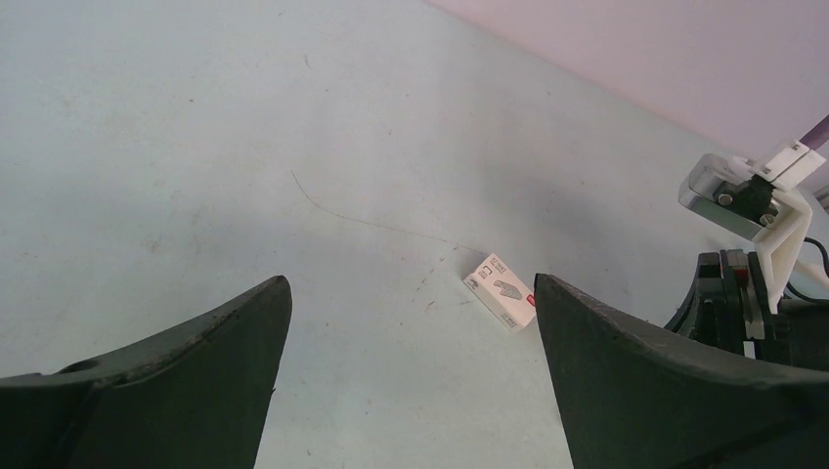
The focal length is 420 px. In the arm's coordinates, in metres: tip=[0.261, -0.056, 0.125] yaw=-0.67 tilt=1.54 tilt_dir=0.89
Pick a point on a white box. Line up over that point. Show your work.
White box: pixel (496, 285)
Spot straight below the gripper: (330, 387)
Offset right in the picture ≈ 0.108 m
Offset up in the picture ≈ 0.081 m
Picture right, in the arm's axes = (cos(yaw), sin(yaw)) = (cos(-0.67), sin(-0.67)) = (0.784, -0.621)
Picture up, in the arm's axes = (-sin(yaw), cos(yaw)) = (0.621, 0.784)
Move = offset right · picture right + offset up · picture up = 0.108 · (0.784, -0.621) + 0.081 · (0.621, 0.784) = (0.135, -0.004) m
New position = tip + move = (0.261, -0.056) + (0.135, -0.004) = (0.396, -0.060) m
Distance to move = √(0.135² + (-0.004)²) = 0.135 m
Already lined up (within 0.02 m)? 0.135 ≥ 0.02, so no
